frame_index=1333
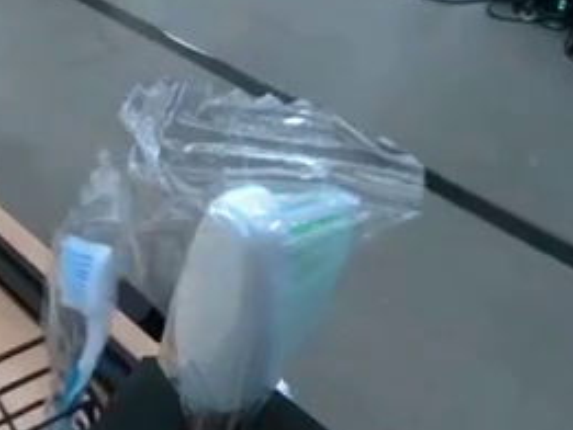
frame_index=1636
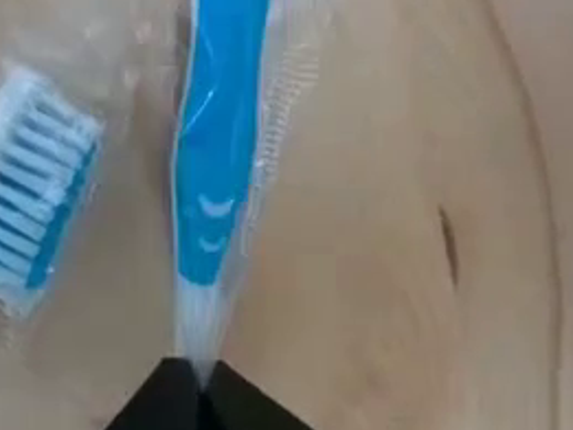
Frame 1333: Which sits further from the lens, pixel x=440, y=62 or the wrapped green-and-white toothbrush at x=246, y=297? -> pixel x=440, y=62
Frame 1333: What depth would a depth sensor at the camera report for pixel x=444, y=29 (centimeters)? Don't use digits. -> two hundred sixty-three centimetres
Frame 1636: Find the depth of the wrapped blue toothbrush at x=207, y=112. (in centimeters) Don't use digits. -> eleven centimetres
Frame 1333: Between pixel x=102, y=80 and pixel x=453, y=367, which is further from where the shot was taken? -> pixel x=102, y=80
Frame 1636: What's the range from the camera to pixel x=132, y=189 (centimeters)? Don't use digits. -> eleven centimetres
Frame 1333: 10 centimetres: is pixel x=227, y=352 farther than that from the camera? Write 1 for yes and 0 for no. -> 0
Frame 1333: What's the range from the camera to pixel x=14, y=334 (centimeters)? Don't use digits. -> forty-one centimetres
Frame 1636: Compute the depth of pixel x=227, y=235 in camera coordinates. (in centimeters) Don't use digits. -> eleven centimetres
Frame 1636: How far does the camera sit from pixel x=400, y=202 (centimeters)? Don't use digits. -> twelve centimetres
